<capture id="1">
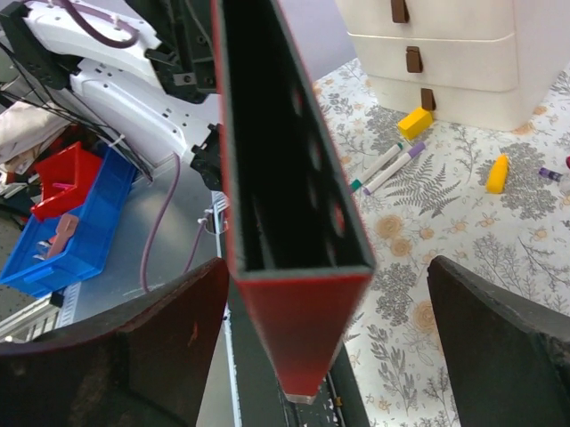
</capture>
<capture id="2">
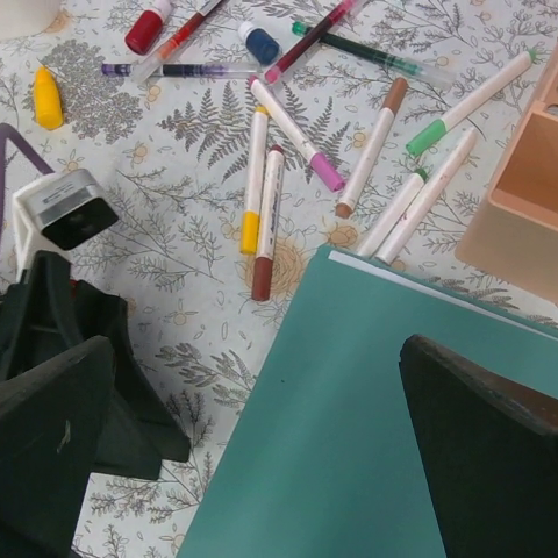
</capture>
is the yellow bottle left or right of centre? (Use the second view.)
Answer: left
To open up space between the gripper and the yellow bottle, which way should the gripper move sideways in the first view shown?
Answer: left
